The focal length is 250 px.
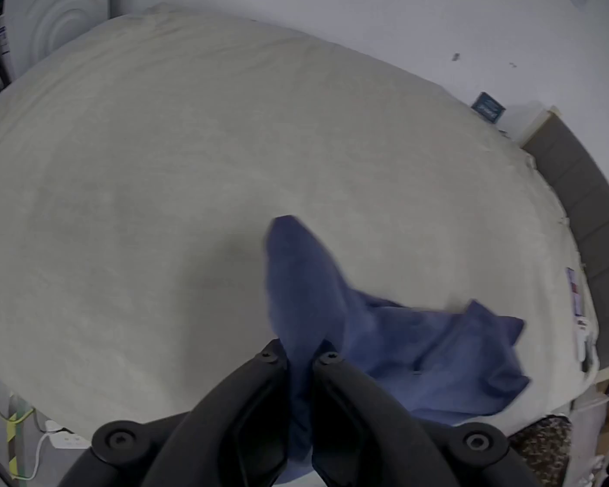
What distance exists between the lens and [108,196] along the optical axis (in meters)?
0.223

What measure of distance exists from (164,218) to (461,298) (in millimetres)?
406

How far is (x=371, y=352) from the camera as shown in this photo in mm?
211

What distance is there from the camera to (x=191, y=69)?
0.375 meters

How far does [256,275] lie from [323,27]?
104.2 cm

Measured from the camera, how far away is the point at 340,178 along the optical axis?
1.100ft

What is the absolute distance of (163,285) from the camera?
206mm

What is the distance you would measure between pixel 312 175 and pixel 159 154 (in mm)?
207

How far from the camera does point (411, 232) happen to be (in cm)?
33.2

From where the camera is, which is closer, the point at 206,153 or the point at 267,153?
the point at 206,153

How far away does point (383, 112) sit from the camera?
0.479m

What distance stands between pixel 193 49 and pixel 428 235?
2.125 ft

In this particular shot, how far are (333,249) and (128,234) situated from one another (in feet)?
0.746

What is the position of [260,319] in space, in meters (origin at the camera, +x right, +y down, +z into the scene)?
(-0.041, 0.072, 0.222)

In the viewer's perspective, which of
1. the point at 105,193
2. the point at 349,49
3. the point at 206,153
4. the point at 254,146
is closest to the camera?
the point at 105,193

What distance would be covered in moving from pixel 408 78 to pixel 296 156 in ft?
2.473

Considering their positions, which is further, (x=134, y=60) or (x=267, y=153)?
(x=134, y=60)

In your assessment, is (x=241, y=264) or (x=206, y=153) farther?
(x=206, y=153)

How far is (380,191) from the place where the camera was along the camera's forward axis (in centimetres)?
34.9

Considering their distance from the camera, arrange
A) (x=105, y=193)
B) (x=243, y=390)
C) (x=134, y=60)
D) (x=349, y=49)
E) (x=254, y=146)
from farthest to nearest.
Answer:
1. (x=349, y=49)
2. (x=134, y=60)
3. (x=254, y=146)
4. (x=105, y=193)
5. (x=243, y=390)

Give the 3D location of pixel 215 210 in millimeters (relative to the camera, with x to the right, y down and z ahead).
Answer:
(-98, -36, 258)

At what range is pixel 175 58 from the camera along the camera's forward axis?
38.8 centimetres

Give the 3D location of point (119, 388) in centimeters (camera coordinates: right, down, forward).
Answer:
(-16.1, 13.0, 15.0)
